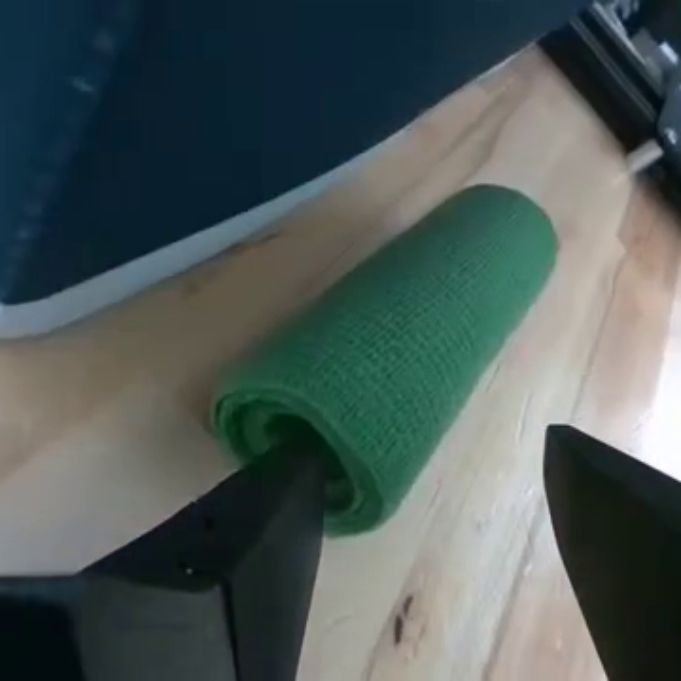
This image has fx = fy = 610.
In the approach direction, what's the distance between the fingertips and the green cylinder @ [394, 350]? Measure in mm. Approx. 9 millimetres.
